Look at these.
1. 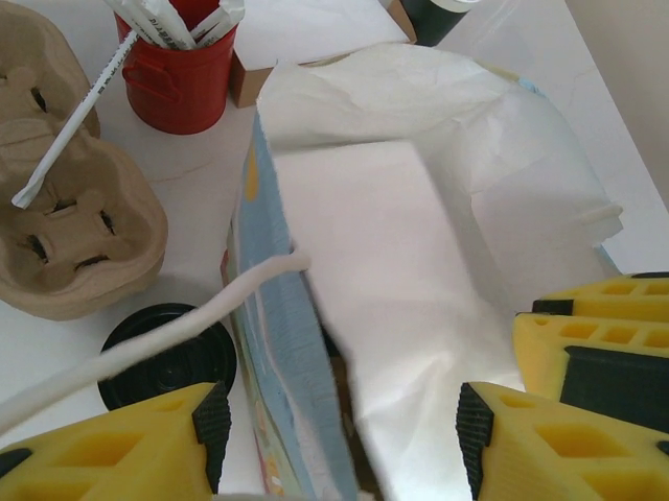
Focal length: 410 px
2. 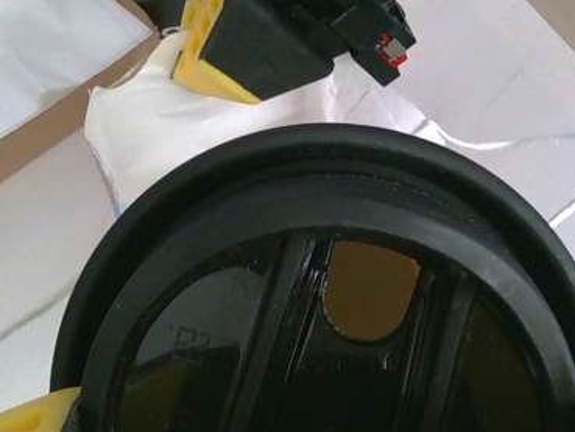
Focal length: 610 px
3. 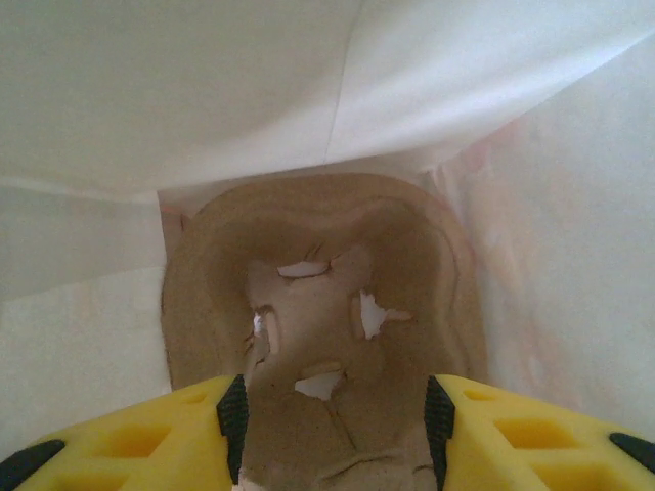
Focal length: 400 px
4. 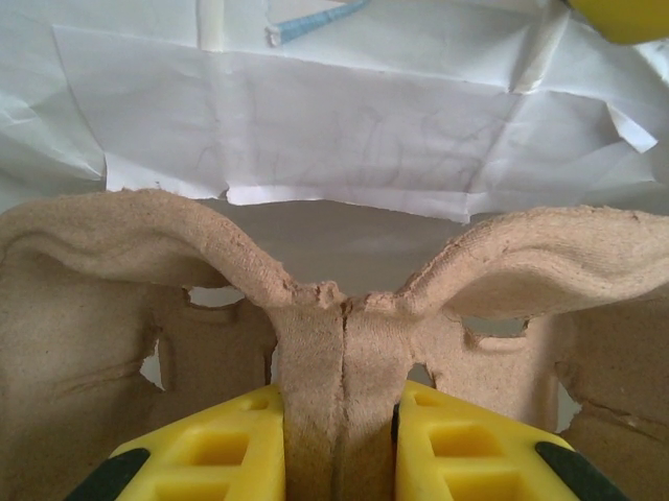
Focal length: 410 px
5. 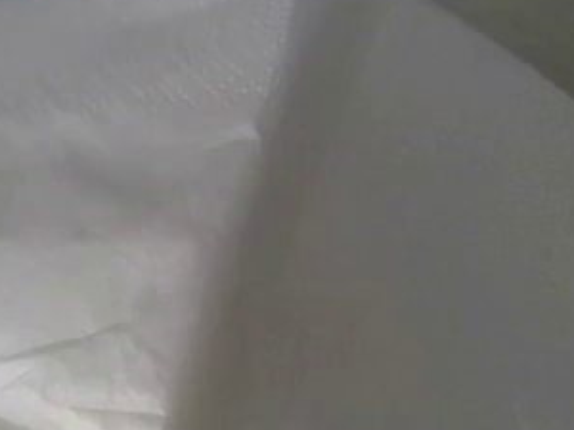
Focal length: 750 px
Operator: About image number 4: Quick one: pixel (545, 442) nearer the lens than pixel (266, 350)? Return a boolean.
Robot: true
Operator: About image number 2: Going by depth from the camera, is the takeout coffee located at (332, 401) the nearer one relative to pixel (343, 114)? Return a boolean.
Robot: true
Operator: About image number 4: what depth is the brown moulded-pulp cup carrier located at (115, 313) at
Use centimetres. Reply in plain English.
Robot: From where the picture was taken, the brown moulded-pulp cup carrier located at (115, 313) is about 11.5 centimeters away.
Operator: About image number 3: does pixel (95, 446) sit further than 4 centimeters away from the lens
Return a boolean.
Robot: true
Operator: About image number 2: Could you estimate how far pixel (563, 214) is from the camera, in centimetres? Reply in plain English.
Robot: Pixel (563, 214) has a depth from the camera of 56.4 centimeters.
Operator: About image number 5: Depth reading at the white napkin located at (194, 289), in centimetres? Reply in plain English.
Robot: The distance from the camera to the white napkin located at (194, 289) is 9.9 centimeters.
